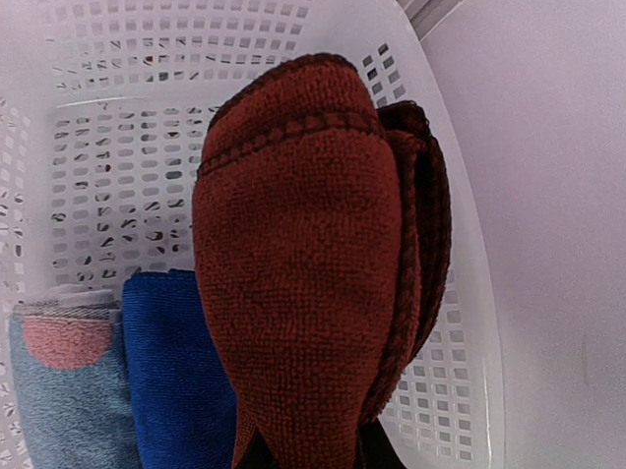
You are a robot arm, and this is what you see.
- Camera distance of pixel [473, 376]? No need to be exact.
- Around 15 cm
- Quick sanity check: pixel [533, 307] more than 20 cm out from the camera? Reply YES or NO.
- NO
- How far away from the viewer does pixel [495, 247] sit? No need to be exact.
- Around 16 cm
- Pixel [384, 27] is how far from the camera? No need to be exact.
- Around 17 cm
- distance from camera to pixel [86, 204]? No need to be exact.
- Around 18 cm
